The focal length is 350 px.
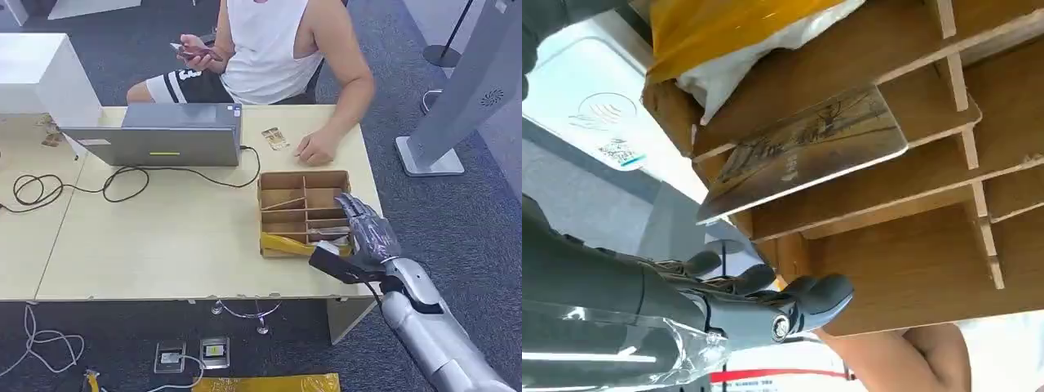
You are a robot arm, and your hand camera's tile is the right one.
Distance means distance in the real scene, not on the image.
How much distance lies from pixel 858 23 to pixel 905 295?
143mm

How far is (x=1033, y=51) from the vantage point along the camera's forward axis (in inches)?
5.86

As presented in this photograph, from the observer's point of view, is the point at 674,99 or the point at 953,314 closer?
the point at 674,99

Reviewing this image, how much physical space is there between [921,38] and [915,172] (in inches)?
2.11

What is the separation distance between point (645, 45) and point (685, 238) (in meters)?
1.221

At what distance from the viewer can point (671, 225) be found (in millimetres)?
1272

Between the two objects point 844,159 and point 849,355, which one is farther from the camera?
point 849,355

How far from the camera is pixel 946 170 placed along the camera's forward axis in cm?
14.4

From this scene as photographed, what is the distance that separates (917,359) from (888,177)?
61.1 cm

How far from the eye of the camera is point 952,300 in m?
0.190

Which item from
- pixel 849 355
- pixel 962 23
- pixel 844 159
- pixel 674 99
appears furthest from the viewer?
pixel 849 355

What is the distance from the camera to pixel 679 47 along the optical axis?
4.91 inches

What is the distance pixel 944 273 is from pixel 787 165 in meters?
0.144

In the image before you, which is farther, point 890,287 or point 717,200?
point 890,287

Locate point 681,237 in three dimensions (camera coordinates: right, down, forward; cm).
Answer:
(-38.4, 15.5, 129.8)

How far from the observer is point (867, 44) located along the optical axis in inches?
4.83

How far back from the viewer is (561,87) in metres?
0.164

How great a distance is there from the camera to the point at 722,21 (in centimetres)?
11.7

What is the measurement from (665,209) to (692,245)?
176 mm

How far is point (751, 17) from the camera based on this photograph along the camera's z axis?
11.4 cm

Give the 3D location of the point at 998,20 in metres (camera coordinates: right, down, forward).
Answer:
(0.061, -0.050, 0.105)

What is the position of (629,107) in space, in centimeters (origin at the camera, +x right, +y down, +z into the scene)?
(-8.2, -4.7, 18.2)

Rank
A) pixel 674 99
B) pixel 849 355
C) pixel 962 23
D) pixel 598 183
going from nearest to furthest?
pixel 962 23 < pixel 674 99 < pixel 849 355 < pixel 598 183
